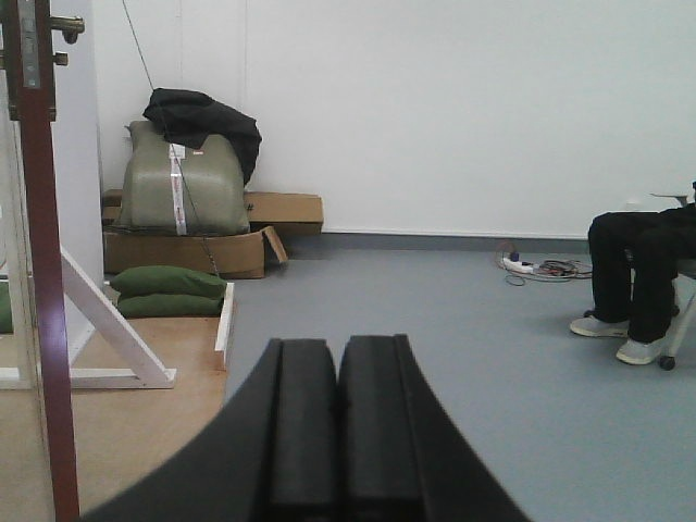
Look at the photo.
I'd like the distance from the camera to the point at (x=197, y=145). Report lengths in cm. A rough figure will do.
approximately 285 cm
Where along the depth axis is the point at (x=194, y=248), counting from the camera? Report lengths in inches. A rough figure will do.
approximately 108 in
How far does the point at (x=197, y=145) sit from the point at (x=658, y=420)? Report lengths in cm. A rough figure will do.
approximately 236 cm
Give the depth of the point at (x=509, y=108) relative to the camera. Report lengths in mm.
approximately 3380 mm
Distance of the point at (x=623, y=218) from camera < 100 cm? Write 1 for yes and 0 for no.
0
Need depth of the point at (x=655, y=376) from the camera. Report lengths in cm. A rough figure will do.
approximately 216 cm
